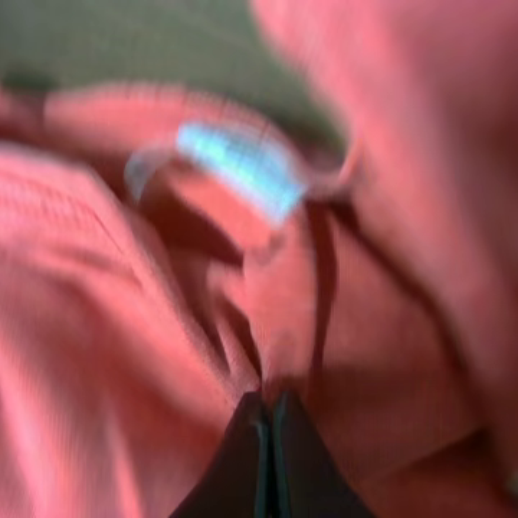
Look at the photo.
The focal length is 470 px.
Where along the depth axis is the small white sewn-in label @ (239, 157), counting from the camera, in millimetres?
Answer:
Estimated at 131 millimetres.
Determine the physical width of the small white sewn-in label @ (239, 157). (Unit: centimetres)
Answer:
Somewhere near 1.6 centimetres.
